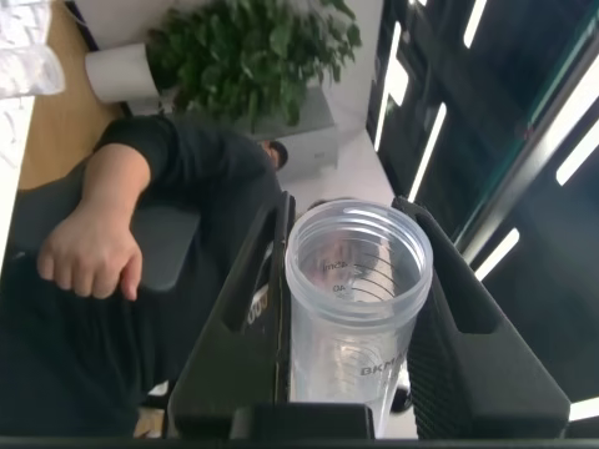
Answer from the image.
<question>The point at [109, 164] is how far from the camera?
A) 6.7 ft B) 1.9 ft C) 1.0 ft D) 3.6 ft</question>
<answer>B)</answer>
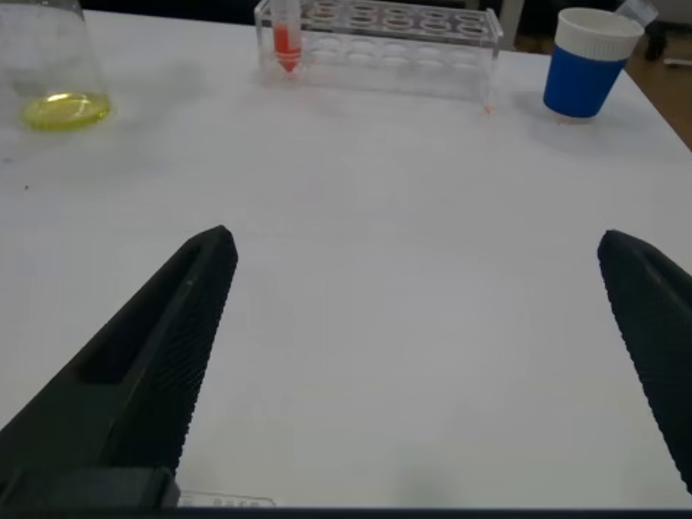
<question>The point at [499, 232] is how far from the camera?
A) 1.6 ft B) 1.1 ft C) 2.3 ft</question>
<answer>B)</answer>
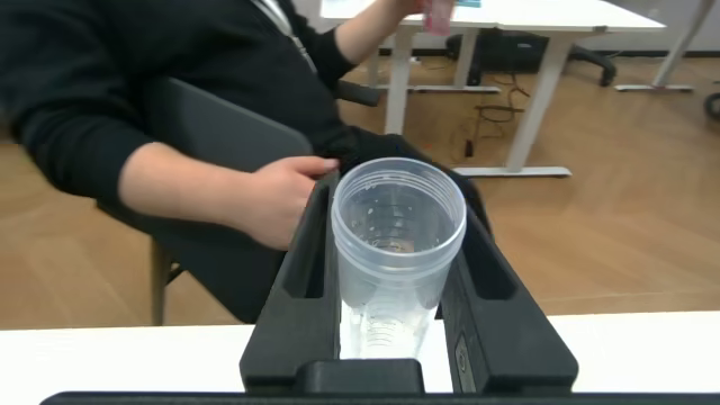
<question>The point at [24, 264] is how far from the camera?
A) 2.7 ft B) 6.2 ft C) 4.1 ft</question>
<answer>C)</answer>
